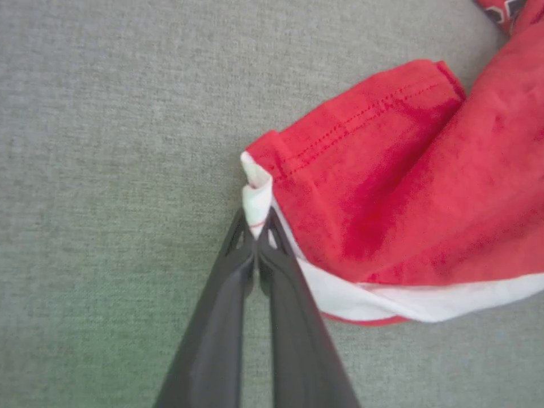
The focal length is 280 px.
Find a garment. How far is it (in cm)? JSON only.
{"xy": [440, 187], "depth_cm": 11.5}
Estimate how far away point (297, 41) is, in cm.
12.6
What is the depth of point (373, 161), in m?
0.12
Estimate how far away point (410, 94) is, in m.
0.13
